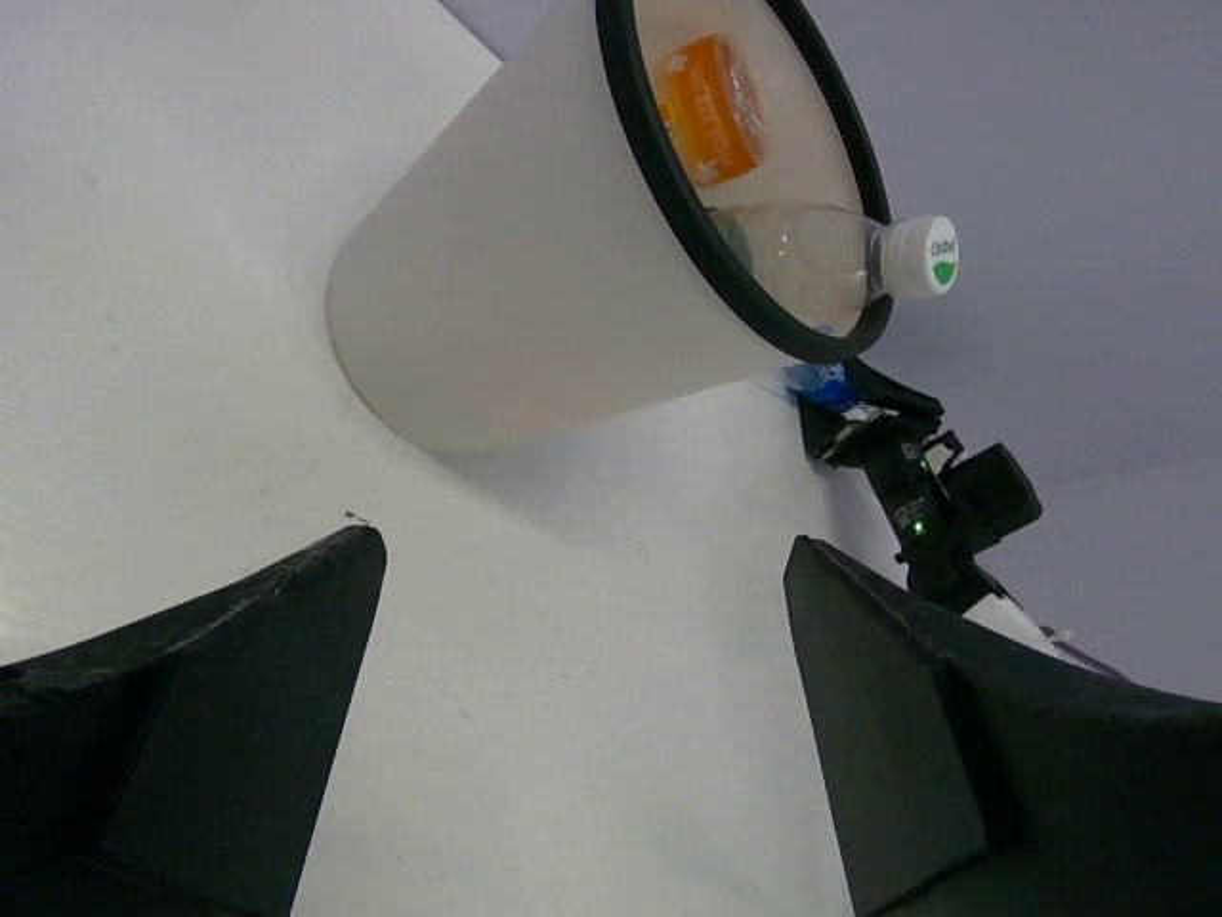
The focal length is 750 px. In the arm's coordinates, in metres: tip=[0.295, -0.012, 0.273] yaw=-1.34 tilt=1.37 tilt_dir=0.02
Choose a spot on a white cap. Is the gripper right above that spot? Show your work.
White cap: pixel (919, 266)
Going straight down, the gripper lands at: (161, 666)
Gap right in the image: about 0.161 m
Gap up in the image: about 0.148 m
Image right, in the arm's axes = (cos(yaw), sin(yaw)) = (cos(-1.34), sin(-1.34)) = (0.229, -0.973)
Image up, in the arm's axes = (-sin(yaw), cos(yaw)) = (0.973, 0.229)
Move = gap right * image right + gap up * image up = 0.161 * (0.229, -0.973) + 0.148 * (0.973, 0.229) = (0.181, -0.123) m
New position = tip + move = (0.295, -0.012) + (0.181, -0.123) = (0.476, -0.135) m
Length of the move = sqrt(0.181^2 + (-0.123)^2) = 0.219 m
Lined up (within 0.02 m)? 0.219 >= 0.02, so no
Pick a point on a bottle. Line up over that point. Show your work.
Bottle: pixel (825, 262)
Going straight down, the gripper lands at: (161, 666)
Gap right in the image: about 0.152 m
Gap up in the image: about 0.163 m
Image right, in the arm's axes = (cos(yaw), sin(yaw)) = (cos(-1.34), sin(-1.34)) = (0.229, -0.973)
Image up, in the arm's axes = (-sin(yaw), cos(yaw)) = (0.973, 0.229)
Move = gap right * image right + gap up * image up = 0.152 * (0.229, -0.973) + 0.163 * (0.973, 0.229) = (0.193, -0.111) m
New position = tip + move = (0.295, -0.012) + (0.193, -0.111) = (0.488, -0.123) m
Length of the move = sqrt(0.193^2 + (-0.111)^2) = 0.223 m
Lined up already (within 0.02 m)? 0.223 >= 0.02, so no
